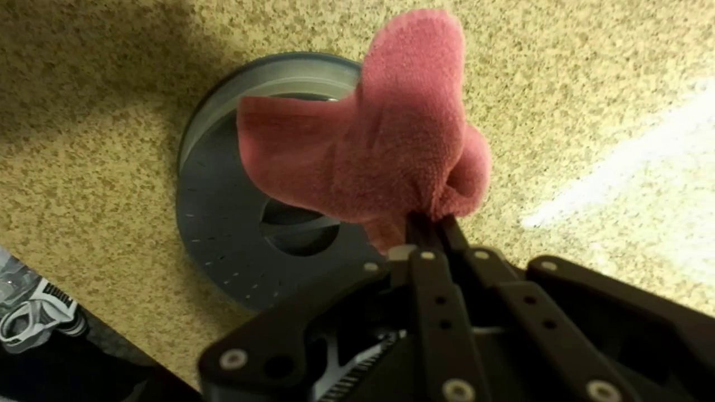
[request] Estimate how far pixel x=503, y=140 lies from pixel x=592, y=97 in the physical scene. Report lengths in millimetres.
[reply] 91 millimetres
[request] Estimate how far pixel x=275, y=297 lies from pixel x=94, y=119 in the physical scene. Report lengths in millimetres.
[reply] 244 millimetres
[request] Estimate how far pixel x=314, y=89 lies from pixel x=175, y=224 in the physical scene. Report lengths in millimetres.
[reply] 226 millimetres
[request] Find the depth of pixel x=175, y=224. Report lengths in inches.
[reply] 17.2 inches
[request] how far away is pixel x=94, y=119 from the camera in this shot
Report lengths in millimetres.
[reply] 392 millimetres
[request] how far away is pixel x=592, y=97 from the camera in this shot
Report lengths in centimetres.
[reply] 39.5 centimetres
